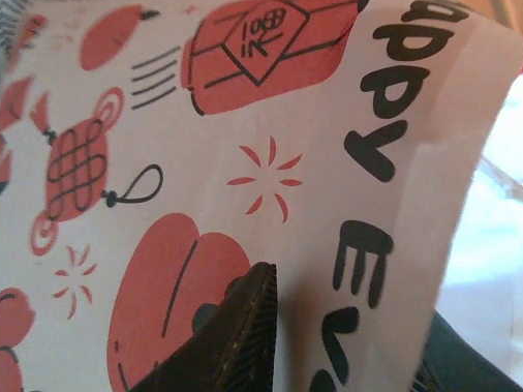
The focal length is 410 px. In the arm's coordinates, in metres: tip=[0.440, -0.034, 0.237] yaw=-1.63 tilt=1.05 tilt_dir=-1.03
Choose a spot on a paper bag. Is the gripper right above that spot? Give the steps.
Paper bag: pixel (183, 139)
Spot straight below the gripper: (317, 280)
Error right in the image ≈ 0.006 m (as if seen from straight overhead; perspective puts the point's pixel left of the landing spot)
Error up in the image ≈ 0.036 m
Image right, in the arm's axes = (cos(yaw), sin(yaw)) = (cos(-1.63), sin(-1.63)) = (-0.059, -0.998)
Image up, in the arm's axes = (-sin(yaw), cos(yaw)) = (0.998, -0.059)
Move = error right × image right + error up × image up = 0.006 × (-0.059, -0.998) + 0.036 × (0.998, -0.059) = (0.036, -0.008) m
New position = tip + move = (0.440, -0.034) + (0.036, -0.008) = (0.476, -0.042) m
Distance to move = √(0.036² + (-0.008)²) = 0.037 m
Lined up (within 0.02 m)? 0.037 ≥ 0.02, so no
